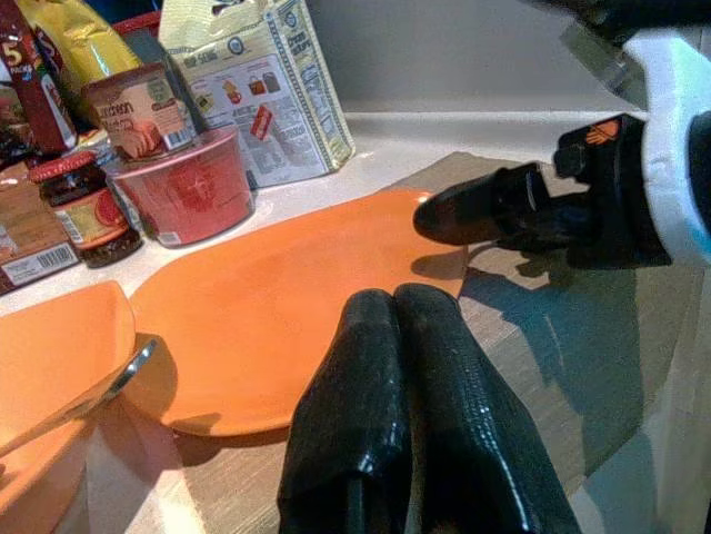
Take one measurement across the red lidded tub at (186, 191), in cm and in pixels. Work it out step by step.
Real span: about 10.3 cm
Edges: (138, 208), (245, 172)
Span in pixels = sqrt((245 - 138)^2 + (208 - 172)^2) = 113 px
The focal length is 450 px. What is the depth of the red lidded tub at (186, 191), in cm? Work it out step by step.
Depth = focal length * real span / span in pixels = 450 * 10.3 / 113 = 41.0 cm
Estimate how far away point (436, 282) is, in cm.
25.2
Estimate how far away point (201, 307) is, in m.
0.30
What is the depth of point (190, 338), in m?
0.27
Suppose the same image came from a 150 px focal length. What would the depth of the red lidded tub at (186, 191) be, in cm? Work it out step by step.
Depth = focal length * real span / span in pixels = 150 * 10.3 / 113 = 13.7 cm
